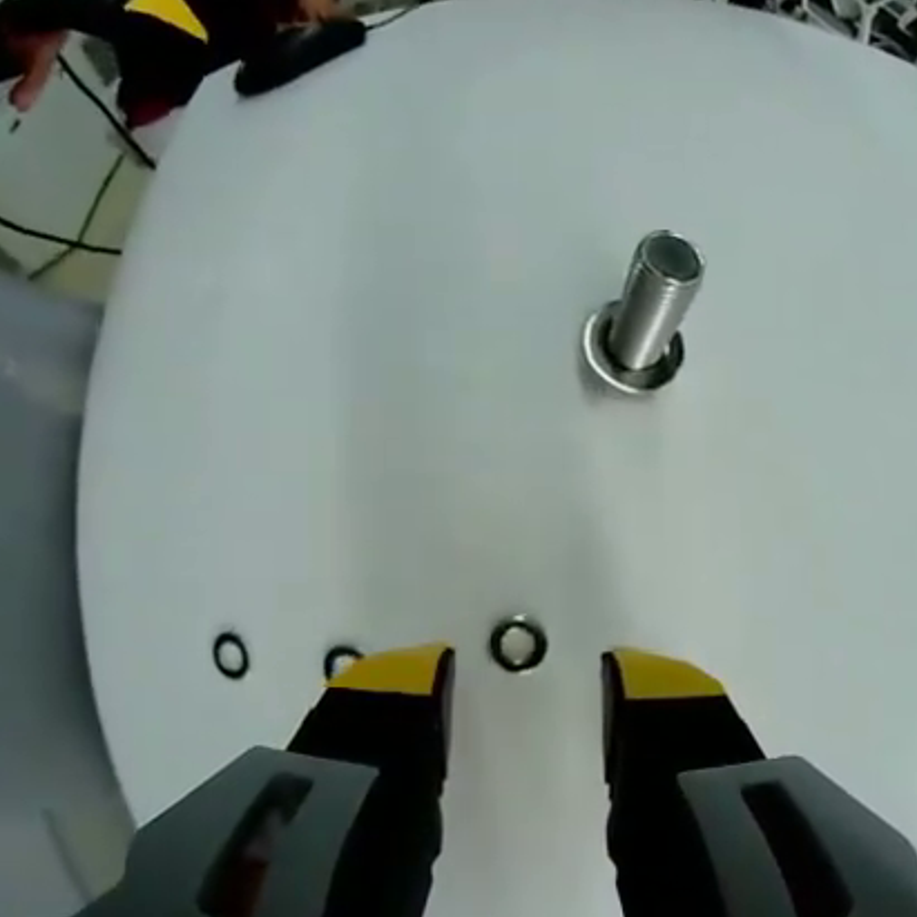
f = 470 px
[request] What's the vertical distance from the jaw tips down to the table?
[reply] 2 cm
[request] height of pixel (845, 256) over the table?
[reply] 0 cm
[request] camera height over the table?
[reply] 16 cm
